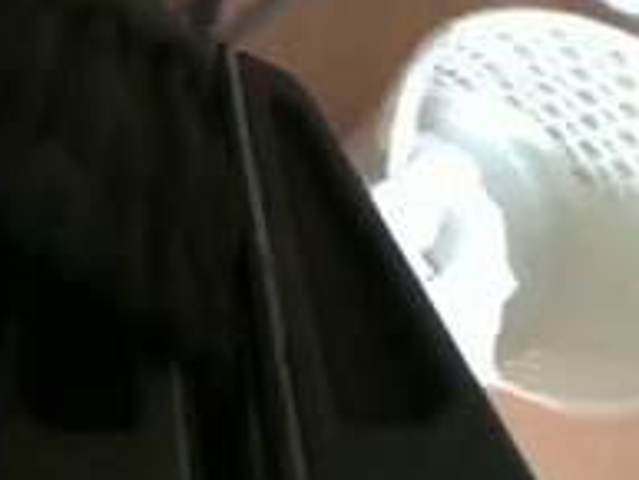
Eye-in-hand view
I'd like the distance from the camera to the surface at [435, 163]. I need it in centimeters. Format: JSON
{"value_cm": 101.5}

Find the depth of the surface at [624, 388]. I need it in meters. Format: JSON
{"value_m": 1.117}

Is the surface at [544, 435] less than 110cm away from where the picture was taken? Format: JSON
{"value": false}

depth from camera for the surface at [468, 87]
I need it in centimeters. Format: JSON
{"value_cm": 135.1}

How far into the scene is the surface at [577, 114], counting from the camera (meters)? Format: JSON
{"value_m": 1.315}

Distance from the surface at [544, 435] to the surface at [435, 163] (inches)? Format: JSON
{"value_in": 21.7}

